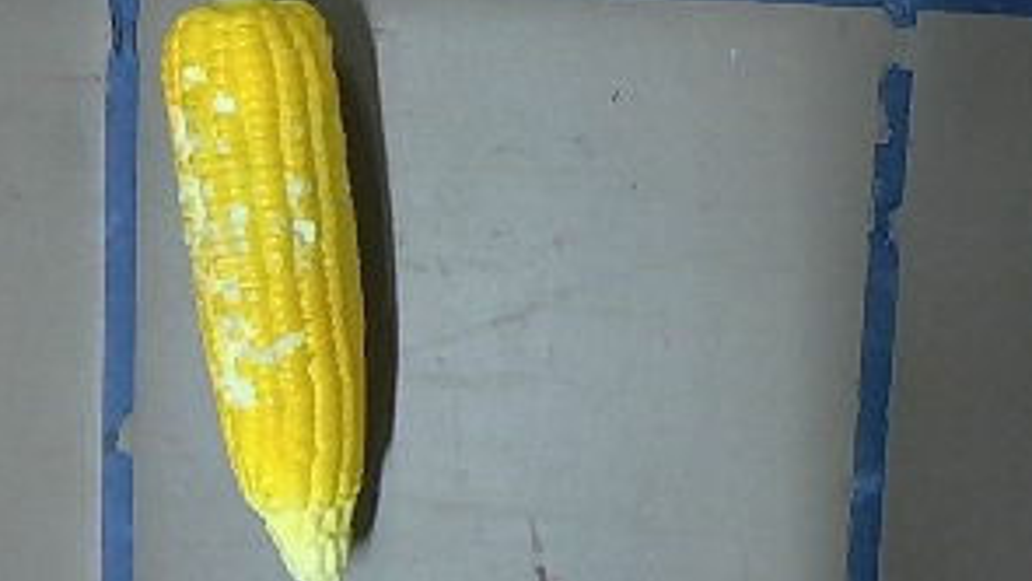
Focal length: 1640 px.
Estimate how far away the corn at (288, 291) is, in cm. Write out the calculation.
Actual span ≈ 4.5 cm
Endpoints: (198, 305), (357, 282)
Apparent span = √((357 - 198)² + (305 - 282)²) = 161 px
Distance from the camera = focal length × actual span / apparent span = 1640 × 4.5 / 161 = 45.8 cm
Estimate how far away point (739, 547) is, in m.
0.516
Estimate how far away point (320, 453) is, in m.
0.479
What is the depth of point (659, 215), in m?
0.501
